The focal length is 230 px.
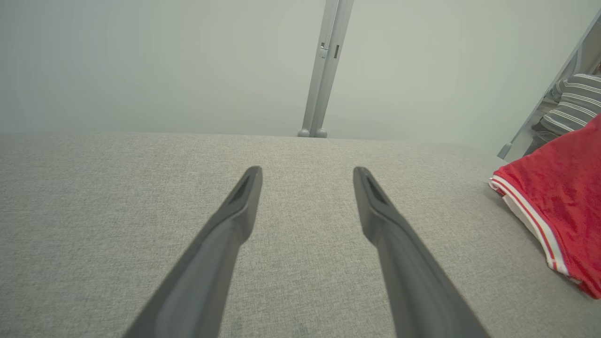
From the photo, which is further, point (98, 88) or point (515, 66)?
point (515, 66)

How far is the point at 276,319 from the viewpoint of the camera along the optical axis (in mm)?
165

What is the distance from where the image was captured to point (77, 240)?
0.604ft

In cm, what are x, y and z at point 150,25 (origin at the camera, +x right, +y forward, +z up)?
(-34.2, 49.6, 30.4)

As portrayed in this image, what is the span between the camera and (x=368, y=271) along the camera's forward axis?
20.9cm

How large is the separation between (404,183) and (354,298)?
202 mm

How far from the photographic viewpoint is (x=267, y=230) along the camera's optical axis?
22.6 cm

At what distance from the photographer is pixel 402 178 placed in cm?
35.0

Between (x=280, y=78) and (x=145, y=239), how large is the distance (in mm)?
539

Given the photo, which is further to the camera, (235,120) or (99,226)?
(235,120)

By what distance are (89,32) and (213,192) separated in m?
0.53

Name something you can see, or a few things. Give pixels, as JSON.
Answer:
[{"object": "garment", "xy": [563, 201]}]

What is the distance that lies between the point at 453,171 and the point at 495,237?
158mm

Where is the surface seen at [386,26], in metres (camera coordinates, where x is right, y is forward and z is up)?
(0.235, 0.640, 0.377)

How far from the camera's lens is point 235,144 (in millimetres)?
363

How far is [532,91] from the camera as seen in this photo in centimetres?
92.4

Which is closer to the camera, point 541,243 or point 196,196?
point 196,196

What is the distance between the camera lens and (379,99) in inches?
30.07
